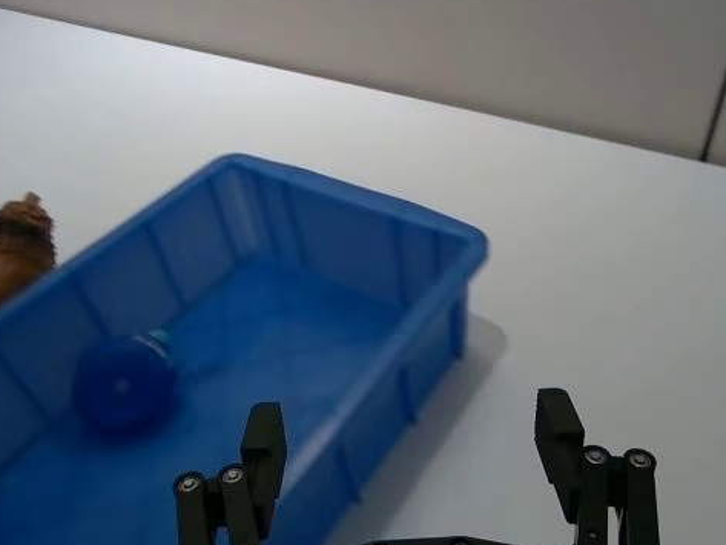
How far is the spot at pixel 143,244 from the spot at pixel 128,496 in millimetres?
Measured point to point, the spot at pixel 143,244 and the spot at pixel 128,496 are 127 mm apart.
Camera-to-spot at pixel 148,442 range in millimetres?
The spot at pixel 148,442 sits 303 mm from the camera.
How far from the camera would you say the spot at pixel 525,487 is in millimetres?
Looking through the camera, the spot at pixel 525,487 is about 268 mm away.
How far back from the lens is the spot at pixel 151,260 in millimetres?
The camera sees the spot at pixel 151,260 at a depth of 337 mm.
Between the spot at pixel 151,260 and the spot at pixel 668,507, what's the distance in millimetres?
The real-world distance between the spot at pixel 151,260 and the spot at pixel 668,507 is approximately 282 mm.
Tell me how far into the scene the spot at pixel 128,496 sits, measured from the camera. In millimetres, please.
Judging by eye, the spot at pixel 128,496 is 284 mm from the camera.
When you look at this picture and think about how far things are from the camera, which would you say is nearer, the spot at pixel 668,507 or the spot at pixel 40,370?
Looking at the spot at pixel 668,507 and the spot at pixel 40,370, what sits nearer the lens is the spot at pixel 668,507.
